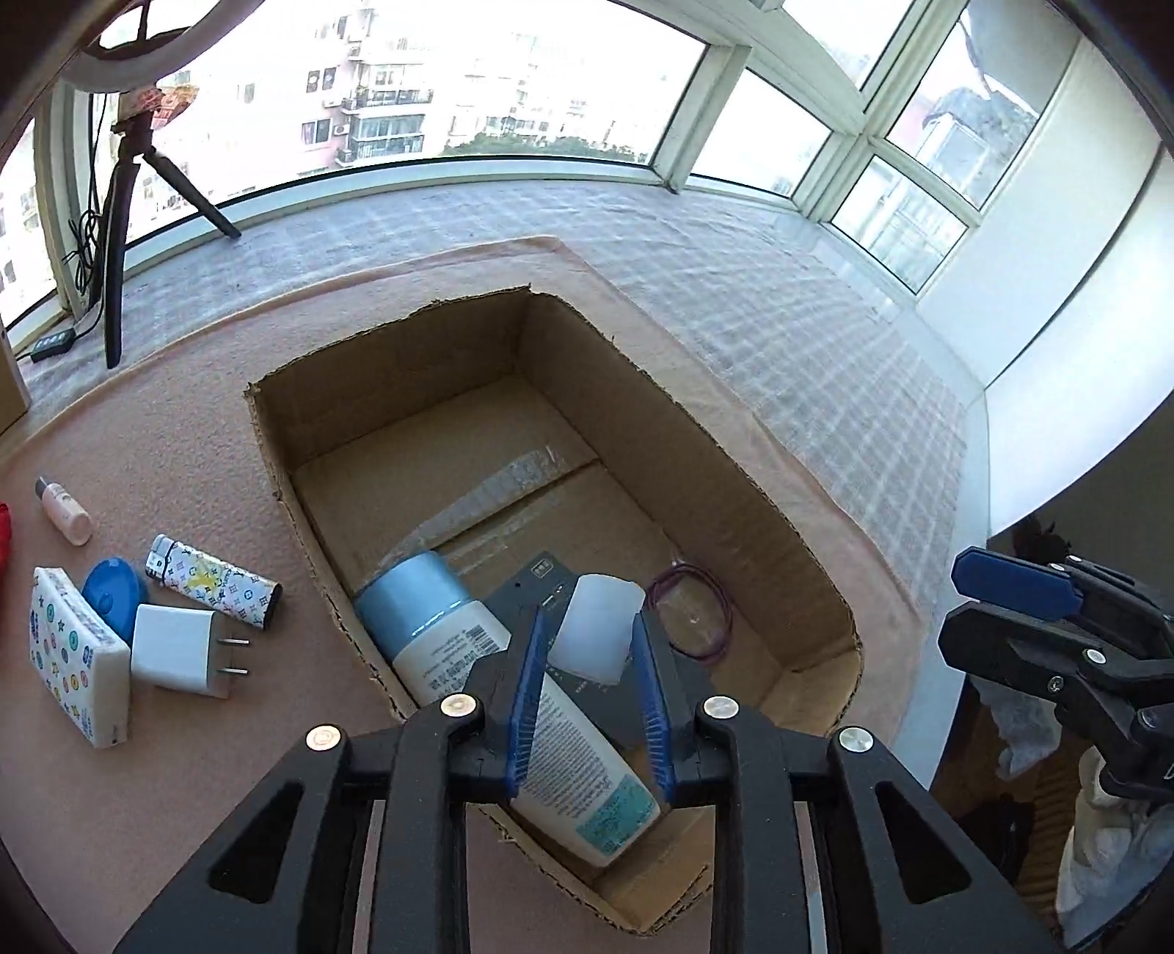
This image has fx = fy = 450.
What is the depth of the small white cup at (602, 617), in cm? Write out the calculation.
Real span ≈ 2.9 cm
Edges: (580, 678), (617, 578)
Span in pixels = √((617 − 580)² + (678 − 578)²) = 107 px
Distance from the camera = focal length × real span ÷ span in pixels = 450 × 2.9 ÷ 107 = 12.2 cm
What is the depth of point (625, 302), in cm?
37.1
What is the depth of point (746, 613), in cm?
22.5
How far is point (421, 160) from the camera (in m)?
0.410
